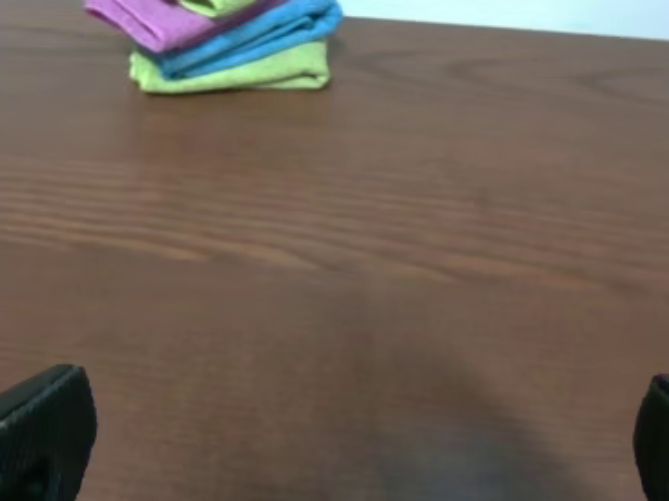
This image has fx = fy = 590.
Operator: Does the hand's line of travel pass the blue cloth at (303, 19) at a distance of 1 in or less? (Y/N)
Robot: N.
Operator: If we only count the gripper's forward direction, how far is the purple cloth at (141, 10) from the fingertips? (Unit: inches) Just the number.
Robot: 14.3
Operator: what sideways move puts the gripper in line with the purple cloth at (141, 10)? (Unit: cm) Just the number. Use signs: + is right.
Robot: -15.8
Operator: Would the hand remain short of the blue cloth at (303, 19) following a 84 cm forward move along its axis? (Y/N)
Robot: N.
